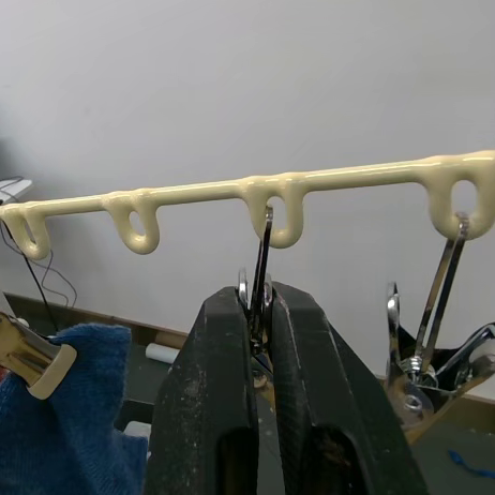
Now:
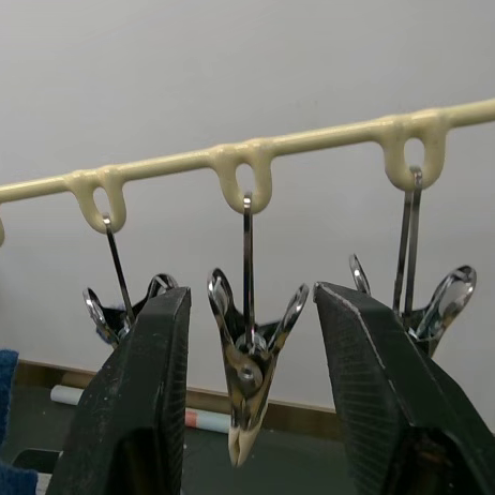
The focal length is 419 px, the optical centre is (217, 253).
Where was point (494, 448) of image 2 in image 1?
on the gripper
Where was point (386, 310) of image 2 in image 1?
on the gripper
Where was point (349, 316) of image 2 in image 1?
on the gripper
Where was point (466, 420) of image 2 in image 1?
on the gripper
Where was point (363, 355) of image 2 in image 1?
on the gripper
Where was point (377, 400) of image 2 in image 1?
on the gripper
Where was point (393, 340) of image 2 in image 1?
on the gripper
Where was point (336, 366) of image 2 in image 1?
on the gripper
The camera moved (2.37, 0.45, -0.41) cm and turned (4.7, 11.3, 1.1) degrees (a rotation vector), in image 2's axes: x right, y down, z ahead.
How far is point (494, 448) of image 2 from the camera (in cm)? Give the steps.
In image 1: it moves with the camera, so can't triangulate
Depth by eye: about 5.9 cm
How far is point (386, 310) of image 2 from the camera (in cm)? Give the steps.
In image 1: it moves with the camera, so can't triangulate
Depth by eye: about 8.0 cm
